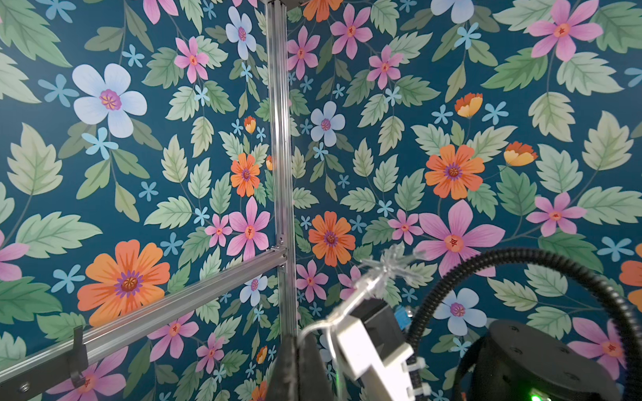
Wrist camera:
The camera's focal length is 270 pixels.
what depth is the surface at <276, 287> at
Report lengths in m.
0.664 m or so.
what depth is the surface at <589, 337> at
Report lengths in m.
0.425 m or so.
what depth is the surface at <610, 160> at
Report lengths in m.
0.381 m or so.
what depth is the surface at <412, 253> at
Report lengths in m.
0.530 m or so.
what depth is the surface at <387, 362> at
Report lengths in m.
0.188 m or so.
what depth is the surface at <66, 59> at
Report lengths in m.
0.289 m or so.
